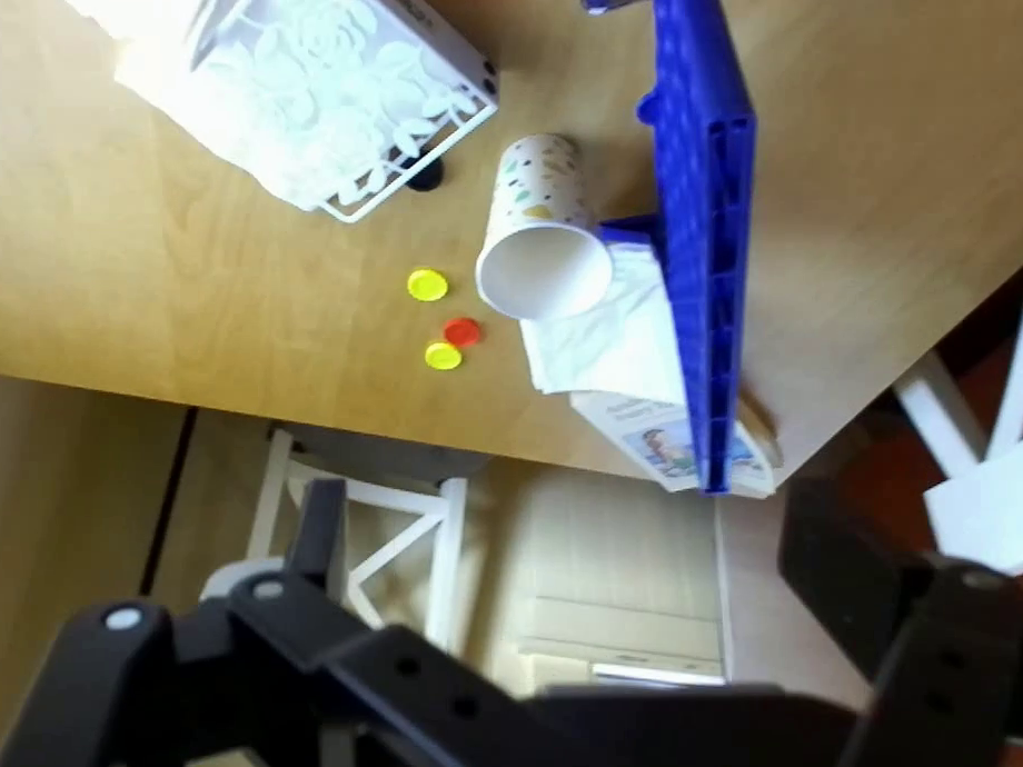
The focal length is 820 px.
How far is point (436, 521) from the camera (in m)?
1.467
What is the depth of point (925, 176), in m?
0.574
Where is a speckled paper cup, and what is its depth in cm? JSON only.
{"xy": [539, 183], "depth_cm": 53.1}
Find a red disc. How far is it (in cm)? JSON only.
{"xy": [462, 332], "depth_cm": 74.4}
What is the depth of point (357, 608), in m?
1.415
